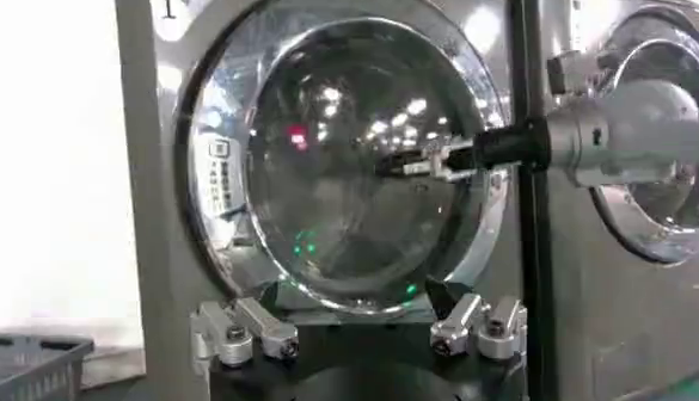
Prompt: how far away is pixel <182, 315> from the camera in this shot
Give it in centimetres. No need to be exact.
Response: Close to 50 centimetres.

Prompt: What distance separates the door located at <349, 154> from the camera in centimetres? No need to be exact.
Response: Roughly 63 centimetres from the viewpoint.

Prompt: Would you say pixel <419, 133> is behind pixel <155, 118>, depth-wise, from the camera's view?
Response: yes

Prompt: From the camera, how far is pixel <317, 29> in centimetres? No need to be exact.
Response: Maybe 56 centimetres.

